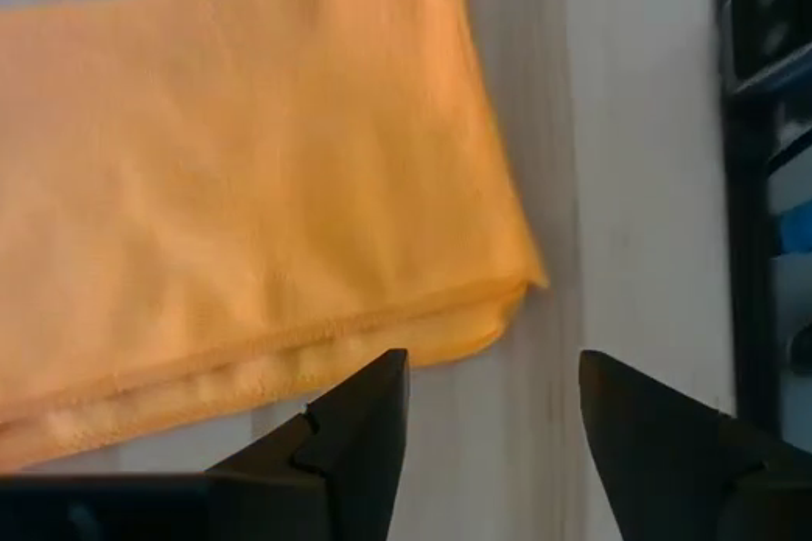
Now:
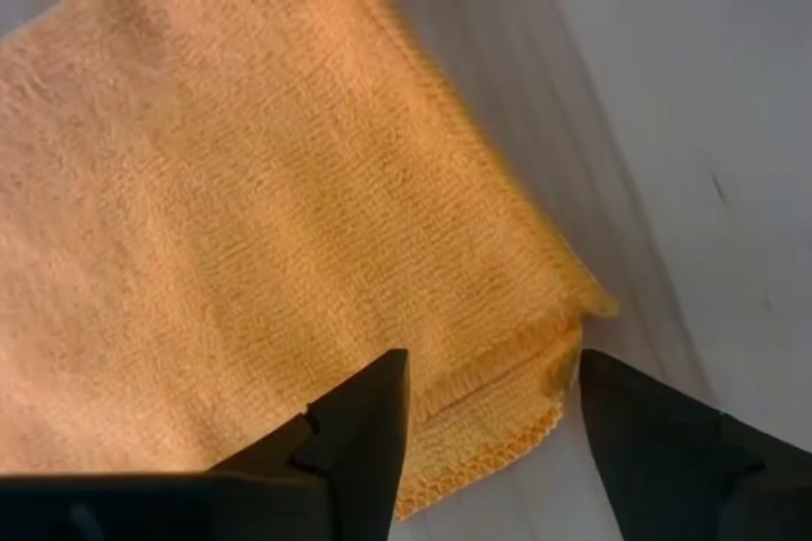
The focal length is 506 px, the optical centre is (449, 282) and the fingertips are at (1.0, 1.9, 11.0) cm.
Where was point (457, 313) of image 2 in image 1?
[454, 257]
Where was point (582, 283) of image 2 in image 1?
[534, 260]
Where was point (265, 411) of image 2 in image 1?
[317, 276]
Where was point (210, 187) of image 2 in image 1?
[324, 125]
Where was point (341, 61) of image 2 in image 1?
[434, 72]
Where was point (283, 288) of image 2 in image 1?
[352, 205]
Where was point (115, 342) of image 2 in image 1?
[223, 201]
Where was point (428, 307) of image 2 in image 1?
[439, 248]
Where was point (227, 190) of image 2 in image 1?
[334, 132]
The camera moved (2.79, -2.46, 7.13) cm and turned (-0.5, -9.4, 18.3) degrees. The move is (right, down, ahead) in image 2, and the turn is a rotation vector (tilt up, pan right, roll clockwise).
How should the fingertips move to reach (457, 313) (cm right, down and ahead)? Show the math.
Same point in image 1: (454, 257)
Lens distortion: small
Without the rotation = (454, 257) rotated by (0.5, 9.4, -18.3) degrees = (527, 239)
Parallax in y = 239 − 313 = -74 px
Pixels from centre = 239 − 282 = -43 px
Depth = (focal length × move down − pixels from centre × move ahead) / parallax = (506 × (-2.46) − (-43) × 7.13) / (-74) = (-1244.76 − (-306.59)) / (-74) = -938.17 / (-74) = 12.7 cm
Right of the camera = (x − centre x) × depth / focal length = (457 − 449) × 12.7 / 506 = 0.2 cm
Down from the camera = (y − centre y) × depth / focal length = (313 − 282) × 12.7 / 506 = 0.8 cm
From the fingertips = (right, down, depth) − fingertips = (0.2, 0.8, 12.7) − (1.0, 1.9, 11.0) = (-0.8, -1.1, 1.7) cm
Between the fingers? no
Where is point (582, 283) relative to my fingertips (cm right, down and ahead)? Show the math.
Same point in image 1: (534, 260)
Lens distortion: small
Without the rotation = (534, 260) rotated by (0.5, 9.4, -18.3) degrees = (609, 214)
Parallax in y = 214 − 283 = -69 px
Pixels from centre = 214 − 282 = -68 px
Depth = (focal length × move down − pixels from centre × move ahead) / parallax = (506 × (-2.46) − (-68) × 7.13) / (-69) = (-1244.76 − (-484.84)) / (-69) = -759.92 / (-69) = 11.0 cm
Right of the camera = (x − centre x) × depth / focal length = (582 − 449) × 11.0 / 506 = 2.9 cm
Down from the camera = (y − centre y) × depth / focal length = (283 − 282) × 11.0 / 506 = 0.0 cm
From the fingertips = (right, down, depth) − fingertips = (2.9, 0.0, 11.0) − (1.0, 1.9, 11.0) = (1.9, -1.9, 0.0) cm
Between the fingers? maybe
